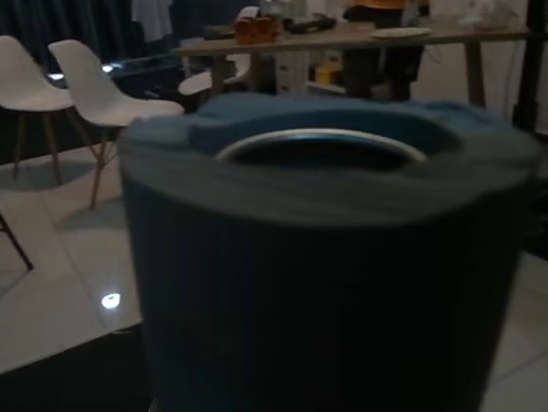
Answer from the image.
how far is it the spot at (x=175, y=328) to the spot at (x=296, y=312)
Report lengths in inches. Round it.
1 inch
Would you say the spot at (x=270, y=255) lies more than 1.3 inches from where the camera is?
Yes
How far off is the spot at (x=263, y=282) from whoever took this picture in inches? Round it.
3 inches
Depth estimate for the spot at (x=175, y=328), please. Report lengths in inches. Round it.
3 inches
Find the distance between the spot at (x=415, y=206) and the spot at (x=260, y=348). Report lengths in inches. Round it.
1 inch
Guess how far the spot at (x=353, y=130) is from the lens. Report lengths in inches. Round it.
4 inches
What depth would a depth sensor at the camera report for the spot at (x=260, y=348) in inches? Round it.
3 inches
